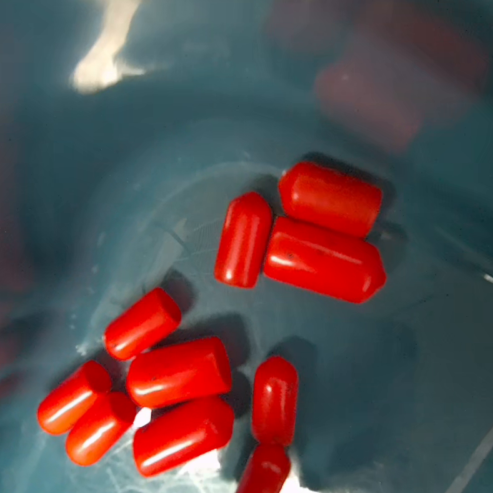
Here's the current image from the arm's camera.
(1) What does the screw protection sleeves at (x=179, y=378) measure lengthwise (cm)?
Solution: 2.3 cm end to end.
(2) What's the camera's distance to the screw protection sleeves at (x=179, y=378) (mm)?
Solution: Its depth is about 93 mm.
